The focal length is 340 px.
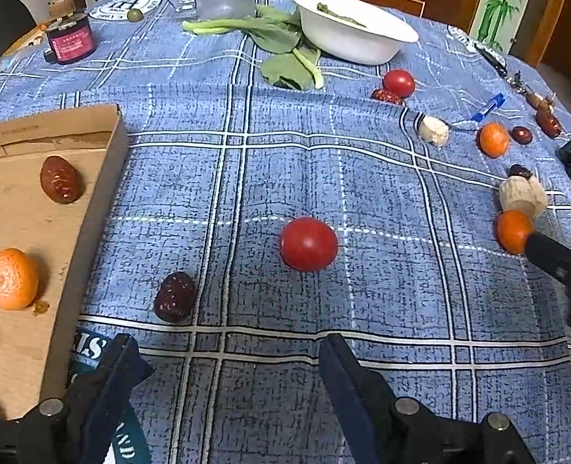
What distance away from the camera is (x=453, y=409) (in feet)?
0.51

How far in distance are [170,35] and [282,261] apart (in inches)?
13.22

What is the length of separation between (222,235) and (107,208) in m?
0.08

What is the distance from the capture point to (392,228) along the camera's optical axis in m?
0.22

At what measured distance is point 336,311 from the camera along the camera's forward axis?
0.587ft

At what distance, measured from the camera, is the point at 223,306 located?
0.17m

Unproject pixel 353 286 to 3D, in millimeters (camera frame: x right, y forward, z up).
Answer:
(39, 189, -31)

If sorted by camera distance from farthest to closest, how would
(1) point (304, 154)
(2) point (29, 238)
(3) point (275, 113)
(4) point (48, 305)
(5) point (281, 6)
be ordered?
(5) point (281, 6)
(3) point (275, 113)
(1) point (304, 154)
(2) point (29, 238)
(4) point (48, 305)

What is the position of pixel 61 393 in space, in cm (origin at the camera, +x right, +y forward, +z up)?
(-11.0, 12.7, -8.2)

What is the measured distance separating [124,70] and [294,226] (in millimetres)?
273

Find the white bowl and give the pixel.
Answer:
[348,25]

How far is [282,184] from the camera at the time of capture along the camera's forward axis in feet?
0.74

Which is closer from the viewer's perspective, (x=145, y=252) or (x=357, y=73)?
(x=145, y=252)

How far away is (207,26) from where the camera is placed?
35.4cm

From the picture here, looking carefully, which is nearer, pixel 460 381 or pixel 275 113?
pixel 460 381

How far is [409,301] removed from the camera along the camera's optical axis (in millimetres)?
190

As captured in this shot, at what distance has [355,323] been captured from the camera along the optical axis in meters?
0.18

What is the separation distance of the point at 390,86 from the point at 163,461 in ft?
1.16
